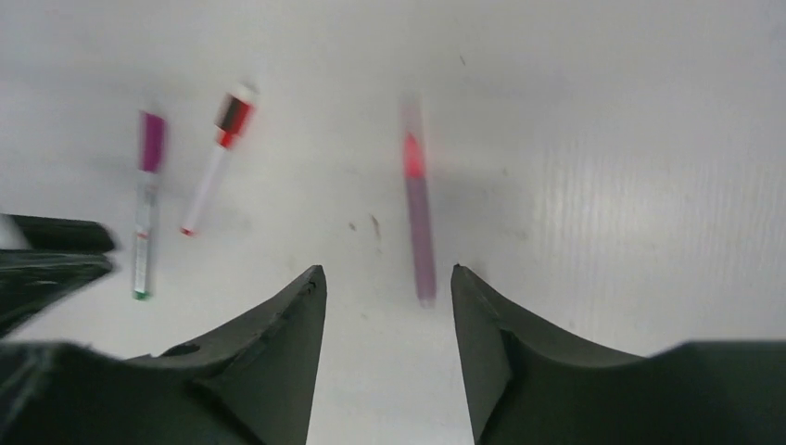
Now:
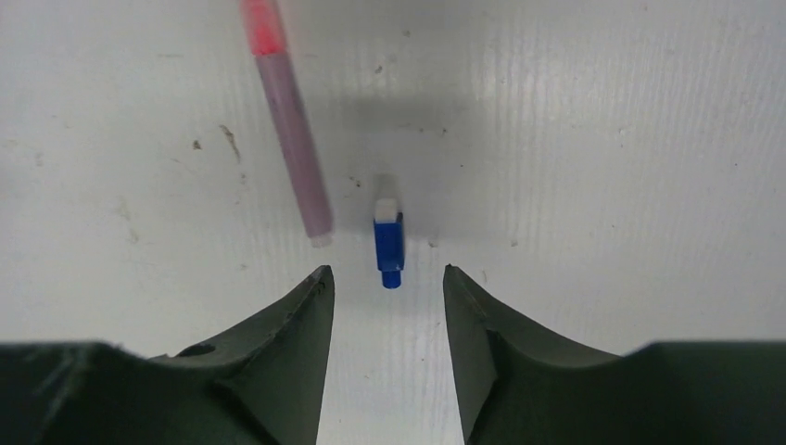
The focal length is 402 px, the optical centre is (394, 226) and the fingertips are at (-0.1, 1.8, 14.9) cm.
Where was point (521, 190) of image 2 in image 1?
[579, 283]
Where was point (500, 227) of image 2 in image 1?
[561, 308]
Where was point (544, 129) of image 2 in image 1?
[597, 241]
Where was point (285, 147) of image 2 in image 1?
[412, 235]
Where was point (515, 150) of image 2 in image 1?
[576, 253]
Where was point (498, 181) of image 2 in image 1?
[561, 274]
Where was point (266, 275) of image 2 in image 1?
[380, 326]
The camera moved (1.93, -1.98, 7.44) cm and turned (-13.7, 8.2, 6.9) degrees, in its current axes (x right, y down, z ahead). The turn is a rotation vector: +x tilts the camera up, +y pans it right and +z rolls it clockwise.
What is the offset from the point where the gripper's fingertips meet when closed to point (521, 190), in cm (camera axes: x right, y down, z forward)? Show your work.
In image 1: (579, 283)
Lens distortion: small
With the camera's turn undone = (579, 283) rotated by (13.7, -8.2, -6.9) degrees = (513, 168)
Disparity in y = 168 − 190 = -22 px
Pixels from centre = 168 − 226 = -58 px
Depth = (focal length × move down − pixels from centre × move ahead) ÷ disparity = (402 × (-1.98) − (-58) × 7.44) ÷ (-22) = (-795.96 − (-431.52)) ÷ (-22) = -364.44 ÷ (-22) = 16.6 cm
Right of the camera = (x − centre x) × depth ÷ focal length = (521 − 394) × 16.6 ÷ 402 = 5.2 cm
Down from the camera = (y − centre y) × depth ÷ focal length = (190 − 226) × 16.6 ÷ 402 = -1.5 cm
From the fingertips = (right, down, depth) − fingertips = (5.2, -1.5, 16.6) − (-0.1, 1.8, 14.9) = (5.3, -3.3, 1.7) cm
Is that point where the fingertips would close? no
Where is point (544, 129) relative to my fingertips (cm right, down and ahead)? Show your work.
In image 1: (597, 241)
Lens distortion: small, but the parallax is too slight for a reliable depth
Depth by eye ≈ 15.9 cm
Right of the camera = (x − centre x) × depth ÷ focal length = (544 − 394) × 15.9 ÷ 402 = 5.9 cm
Down from the camera = (y − centre y) × depth ÷ focal length = (129 − 226) × 15.9 ÷ 402 = -3.8 cm
From the fingertips = (right, down, depth) − fingertips = (5.9, -3.8, 15.9) − (-0.1, 1.8, 14.9) = (6.0, -5.6, 1.0) cm
Is that point where the fingertips would close? no
